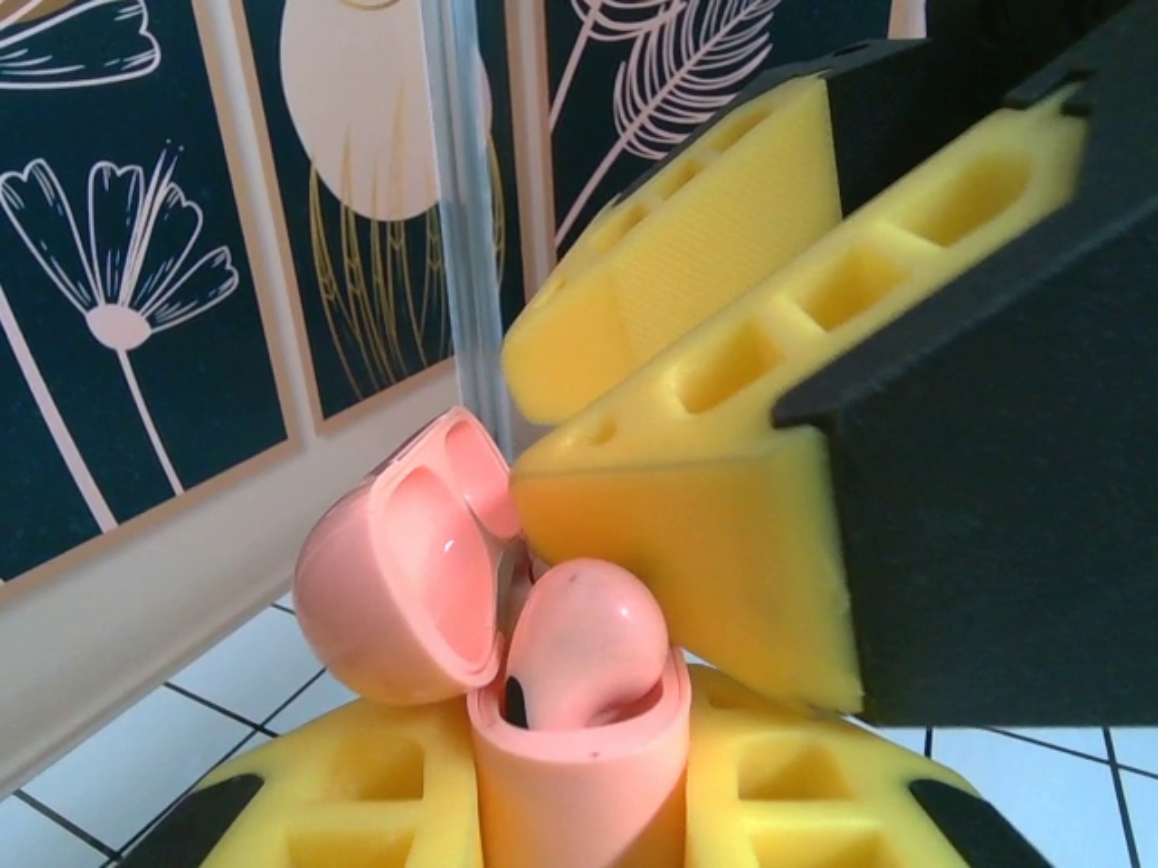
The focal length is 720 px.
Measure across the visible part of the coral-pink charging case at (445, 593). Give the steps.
Actual span ≈ 2.2 cm
Edges: (355, 489), (500, 656)
Span in the image = sqrt((500 - 355)^2 + (656 - 489)^2) = 221 px
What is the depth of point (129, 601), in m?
0.522
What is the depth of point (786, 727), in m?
0.070
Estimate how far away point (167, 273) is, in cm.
51.0
